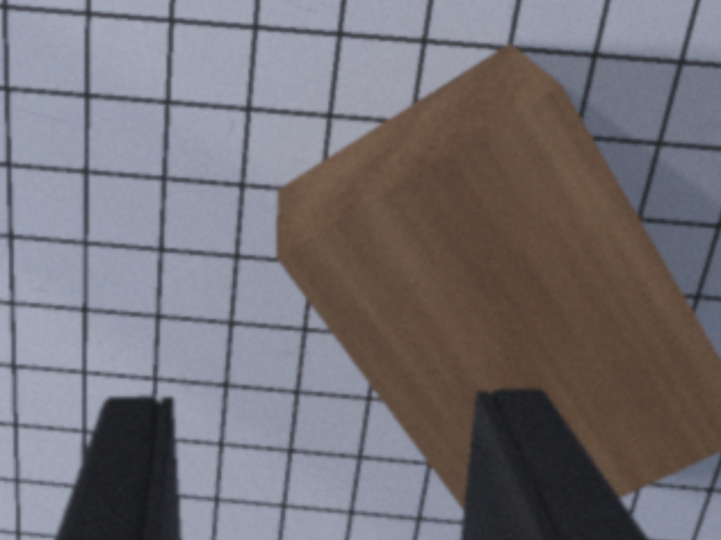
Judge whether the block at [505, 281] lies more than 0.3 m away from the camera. no
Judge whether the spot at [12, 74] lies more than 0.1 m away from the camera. yes
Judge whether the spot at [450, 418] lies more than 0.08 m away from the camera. yes
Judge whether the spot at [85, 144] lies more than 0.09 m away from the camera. yes
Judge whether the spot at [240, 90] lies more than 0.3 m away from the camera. no
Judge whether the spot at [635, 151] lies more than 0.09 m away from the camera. yes
